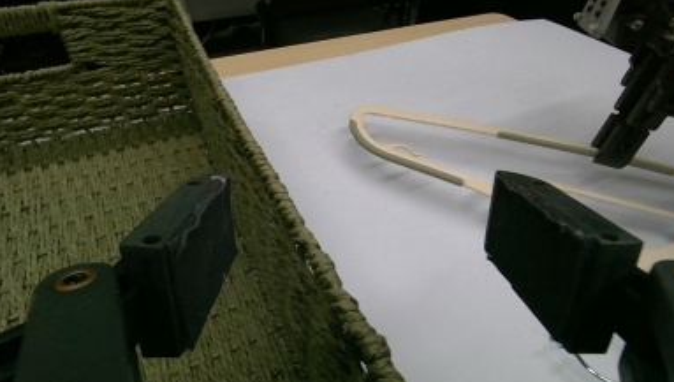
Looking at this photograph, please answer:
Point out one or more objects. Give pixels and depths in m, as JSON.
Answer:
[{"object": "woven green basket", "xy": [71, 145], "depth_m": 0.344}, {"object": "white sheet", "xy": [458, 99], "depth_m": 0.448}]

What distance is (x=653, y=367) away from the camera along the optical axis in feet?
0.21

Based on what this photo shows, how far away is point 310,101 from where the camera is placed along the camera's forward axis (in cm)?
42.4

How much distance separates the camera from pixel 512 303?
0.25 metres

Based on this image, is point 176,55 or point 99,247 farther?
point 176,55

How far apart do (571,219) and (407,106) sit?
365 mm

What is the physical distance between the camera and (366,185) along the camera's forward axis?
0.33 m

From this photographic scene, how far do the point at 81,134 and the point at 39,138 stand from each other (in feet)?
0.11

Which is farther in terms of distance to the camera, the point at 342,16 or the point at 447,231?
the point at 342,16

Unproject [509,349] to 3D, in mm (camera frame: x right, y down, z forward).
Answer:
(104, 96, 228)

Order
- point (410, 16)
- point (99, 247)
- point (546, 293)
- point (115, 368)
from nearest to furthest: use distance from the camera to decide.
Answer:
1. point (115, 368)
2. point (546, 293)
3. point (99, 247)
4. point (410, 16)

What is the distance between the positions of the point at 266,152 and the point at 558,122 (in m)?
0.32

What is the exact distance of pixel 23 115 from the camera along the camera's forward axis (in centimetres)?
32.8

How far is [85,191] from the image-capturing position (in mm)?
306

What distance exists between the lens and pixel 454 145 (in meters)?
0.38

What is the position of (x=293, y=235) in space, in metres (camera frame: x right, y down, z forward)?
(-0.016, 0.016, 0.139)

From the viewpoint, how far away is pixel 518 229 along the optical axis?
0.302 ft

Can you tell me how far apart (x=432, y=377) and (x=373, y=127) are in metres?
0.25
